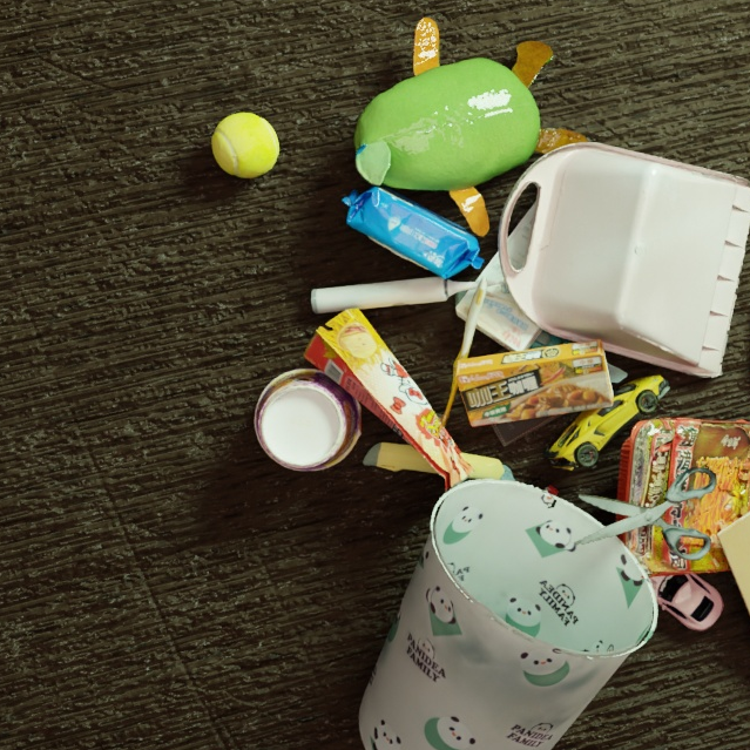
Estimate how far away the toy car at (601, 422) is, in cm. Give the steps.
Edges: (558, 466), (660, 375)
Actual size across the line of sight: about 14.7 cm
Apparent size = sqrt((660 - 558)^2 + (466 - 375)^2) = 137 px
Focal length: about 1080 px
Distance = focal length * actual size / apparent size = 1080 * 14.7 / 137 = 115.9 cm
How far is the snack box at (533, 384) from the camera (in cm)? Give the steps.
Edges: (457, 394), (608, 373)
Actual size across the line of sight: about 15.7 cm
Apparent size = sqrt((608 - 457)^2 + (394 - 373)^2) = 152 px
Distance = focal length * actual size / apparent size = 1080 * 15.7 / 152 = 111.6 cm
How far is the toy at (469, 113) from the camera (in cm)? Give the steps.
Edges: (411, 57), (584, 141)
Actual size across the line of sight: about 19.7 cm
Apparent size = sqrt((584 - 411)^2 + (141 - 57)^2) = 192 px
Distance = focal length * actual size / apparent size = 1080 * 19.7 / 192 = 110.8 cm
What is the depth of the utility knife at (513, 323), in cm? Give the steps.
Edges: (485, 287), (624, 381)
Actual size across the line of sight: about 17.8 cm
Apparent size = sqrt((624 - 485)^2 + (381 - 287)^2) = 168 px
Distance = focal length * actual size / apparent size = 1080 * 17.8 / 168 = 114.4 cm
